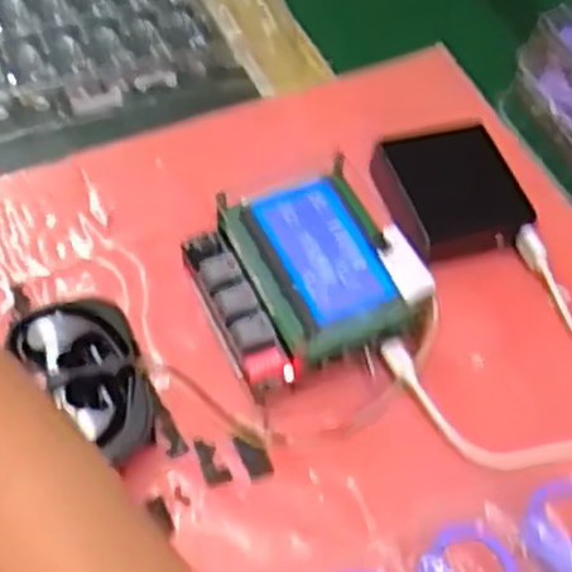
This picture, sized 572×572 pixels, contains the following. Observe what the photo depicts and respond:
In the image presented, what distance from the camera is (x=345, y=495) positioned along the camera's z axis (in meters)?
0.42

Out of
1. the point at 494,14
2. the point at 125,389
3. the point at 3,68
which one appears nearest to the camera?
the point at 125,389

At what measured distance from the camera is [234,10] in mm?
600

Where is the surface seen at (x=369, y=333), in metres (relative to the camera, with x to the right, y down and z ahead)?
(0.038, 0.022, 0.416)

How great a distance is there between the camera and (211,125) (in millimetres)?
534

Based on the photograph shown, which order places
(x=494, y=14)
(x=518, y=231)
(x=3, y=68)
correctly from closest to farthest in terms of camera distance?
(x=518, y=231) < (x=3, y=68) < (x=494, y=14)

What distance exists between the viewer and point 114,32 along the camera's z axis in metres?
0.56

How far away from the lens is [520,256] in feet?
1.56

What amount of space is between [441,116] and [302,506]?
230mm

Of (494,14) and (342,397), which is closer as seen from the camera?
(342,397)

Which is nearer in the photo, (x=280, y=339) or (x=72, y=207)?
(x=280, y=339)

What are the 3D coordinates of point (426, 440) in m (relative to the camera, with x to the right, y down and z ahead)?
(0.065, 0.071, 0.428)

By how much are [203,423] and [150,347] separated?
4.6 centimetres

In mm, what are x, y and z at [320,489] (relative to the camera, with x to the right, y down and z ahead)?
(15, 92, 417)

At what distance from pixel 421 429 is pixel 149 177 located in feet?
0.69

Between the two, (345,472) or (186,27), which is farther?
(186,27)

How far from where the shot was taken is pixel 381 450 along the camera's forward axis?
0.43m

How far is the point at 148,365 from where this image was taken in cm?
42.8

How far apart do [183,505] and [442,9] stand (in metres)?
0.52

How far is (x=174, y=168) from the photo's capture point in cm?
52.0

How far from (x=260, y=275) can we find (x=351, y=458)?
0.311ft

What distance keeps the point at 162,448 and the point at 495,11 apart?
51.7cm

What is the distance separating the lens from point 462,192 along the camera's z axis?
0.50m
